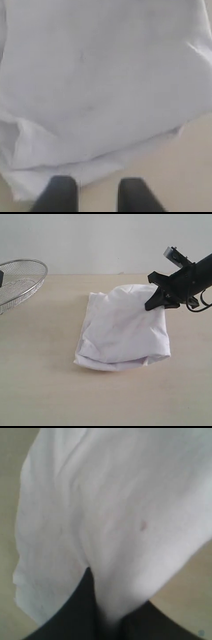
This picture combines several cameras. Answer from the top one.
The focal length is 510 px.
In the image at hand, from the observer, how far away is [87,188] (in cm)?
44.9

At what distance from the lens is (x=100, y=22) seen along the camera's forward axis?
41.5 centimetres

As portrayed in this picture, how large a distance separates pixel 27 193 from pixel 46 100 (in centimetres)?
7.7

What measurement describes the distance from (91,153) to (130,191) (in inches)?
12.16

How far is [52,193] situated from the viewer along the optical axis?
0.11 meters

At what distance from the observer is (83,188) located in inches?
17.62

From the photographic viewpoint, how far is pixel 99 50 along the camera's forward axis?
416mm

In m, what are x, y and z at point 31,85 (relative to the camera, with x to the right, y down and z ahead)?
(-0.061, -0.017, 0.414)

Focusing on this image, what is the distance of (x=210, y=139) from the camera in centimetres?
52.0

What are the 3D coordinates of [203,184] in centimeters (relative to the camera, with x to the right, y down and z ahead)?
(9.4, 7.6, 49.2)

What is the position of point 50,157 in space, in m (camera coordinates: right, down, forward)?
(-0.045, 0.041, 0.408)

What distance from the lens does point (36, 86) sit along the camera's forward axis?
41.4cm

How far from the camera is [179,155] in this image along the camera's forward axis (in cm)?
49.8

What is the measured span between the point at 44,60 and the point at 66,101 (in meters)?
0.04

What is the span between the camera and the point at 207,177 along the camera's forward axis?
1.634 feet
